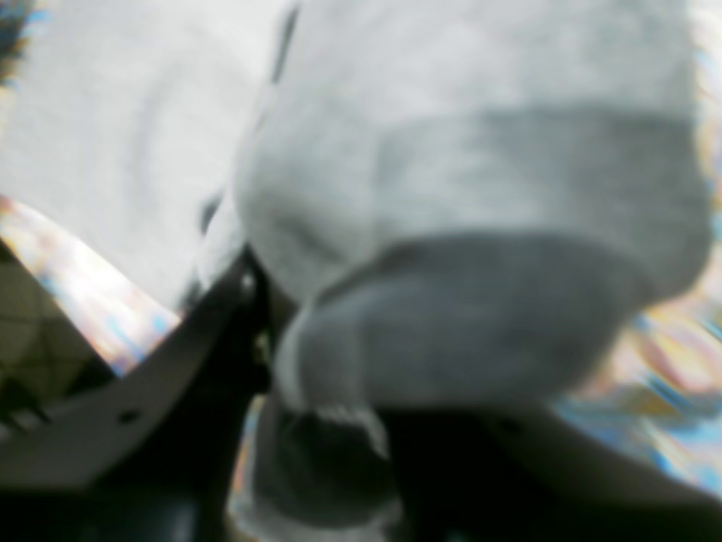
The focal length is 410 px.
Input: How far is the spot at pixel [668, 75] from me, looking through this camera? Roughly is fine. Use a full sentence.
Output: The spot at pixel [668, 75] appears at a camera distance of 8in.
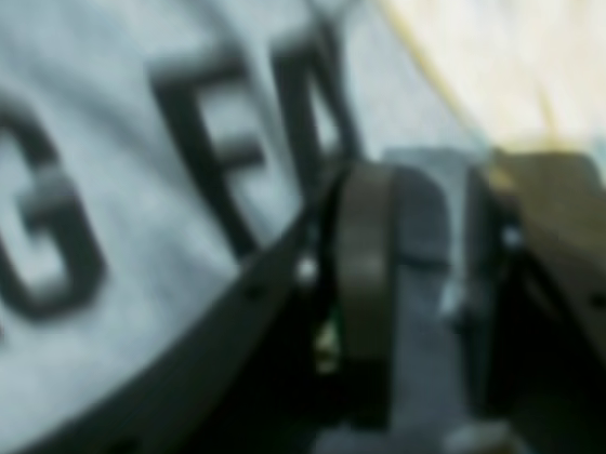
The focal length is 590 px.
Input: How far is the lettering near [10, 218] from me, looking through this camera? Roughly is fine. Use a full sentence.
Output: The lettering near [10, 218] appears at a camera distance of 6in.
